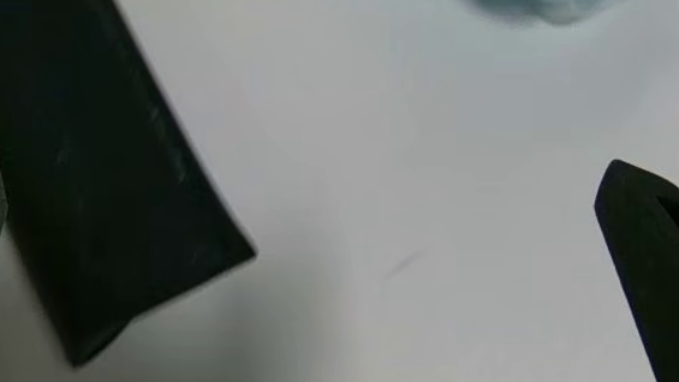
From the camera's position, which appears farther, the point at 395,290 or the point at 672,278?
the point at 395,290

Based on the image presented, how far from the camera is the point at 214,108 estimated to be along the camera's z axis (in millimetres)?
309

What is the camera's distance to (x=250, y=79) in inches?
12.42

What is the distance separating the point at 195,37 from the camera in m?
0.321

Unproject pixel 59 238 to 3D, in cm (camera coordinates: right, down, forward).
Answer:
(-9.0, 1.5, 23.9)

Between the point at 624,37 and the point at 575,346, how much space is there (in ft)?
0.444

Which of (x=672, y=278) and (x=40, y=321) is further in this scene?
(x=40, y=321)

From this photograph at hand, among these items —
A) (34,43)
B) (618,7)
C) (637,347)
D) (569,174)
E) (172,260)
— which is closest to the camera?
(172,260)

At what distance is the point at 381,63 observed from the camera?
0.325 metres

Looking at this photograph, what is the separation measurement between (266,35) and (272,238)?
0.293 ft

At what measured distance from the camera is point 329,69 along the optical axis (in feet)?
1.055

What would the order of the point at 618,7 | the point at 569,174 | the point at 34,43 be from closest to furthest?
1. the point at 34,43
2. the point at 569,174
3. the point at 618,7

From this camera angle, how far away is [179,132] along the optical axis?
0.896ft

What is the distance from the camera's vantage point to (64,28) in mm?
274

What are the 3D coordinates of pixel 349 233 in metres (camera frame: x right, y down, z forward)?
(0.002, 0.016, 0.295)

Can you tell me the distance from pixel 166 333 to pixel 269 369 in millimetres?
39

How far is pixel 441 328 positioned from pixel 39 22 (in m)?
0.183

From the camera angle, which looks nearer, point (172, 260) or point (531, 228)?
point (172, 260)

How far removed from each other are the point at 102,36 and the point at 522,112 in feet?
0.546

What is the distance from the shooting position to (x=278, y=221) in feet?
0.960

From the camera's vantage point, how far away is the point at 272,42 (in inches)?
12.73

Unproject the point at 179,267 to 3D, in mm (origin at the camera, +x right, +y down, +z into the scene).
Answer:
(-52, 25, 246)

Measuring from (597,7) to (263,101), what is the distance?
0.141 m
